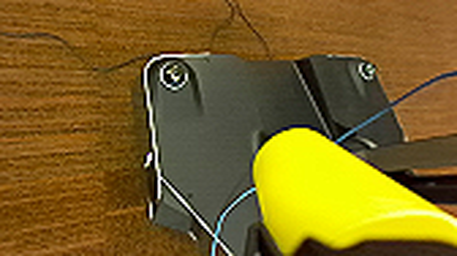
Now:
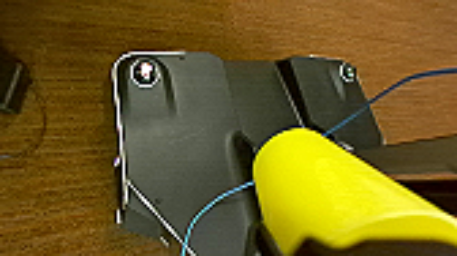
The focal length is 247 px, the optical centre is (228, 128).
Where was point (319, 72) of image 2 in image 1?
[338, 69]
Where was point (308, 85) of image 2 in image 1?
[328, 83]
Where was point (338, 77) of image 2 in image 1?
[357, 74]
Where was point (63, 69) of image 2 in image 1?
[92, 73]
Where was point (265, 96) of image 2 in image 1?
[285, 95]
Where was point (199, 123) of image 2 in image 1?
[226, 122]
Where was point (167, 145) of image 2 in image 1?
[196, 143]
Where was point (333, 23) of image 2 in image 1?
[349, 19]
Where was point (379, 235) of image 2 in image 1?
on the gripper
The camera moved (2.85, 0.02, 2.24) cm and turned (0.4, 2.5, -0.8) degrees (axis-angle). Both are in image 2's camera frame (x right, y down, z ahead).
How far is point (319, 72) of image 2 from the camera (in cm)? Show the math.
Same point in image 1: (338, 69)
Lens distortion: small
Without the rotation = (338, 69) rotated by (-0.4, -2.5, 0.8) degrees = (326, 73)
Disparity in x = 326 - 319 = 7 px, too small to triangulate
Estimated depth: about 66.2 cm
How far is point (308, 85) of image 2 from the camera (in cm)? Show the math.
Same point in image 1: (328, 83)
Lens distortion: small
Without the rotation = (328, 83) rotated by (-0.4, -2.5, 0.8) degrees = (316, 87)
Disparity in x = 316 - 308 = 8 px, too small to triangulate
Estimated depth: about 63.1 cm
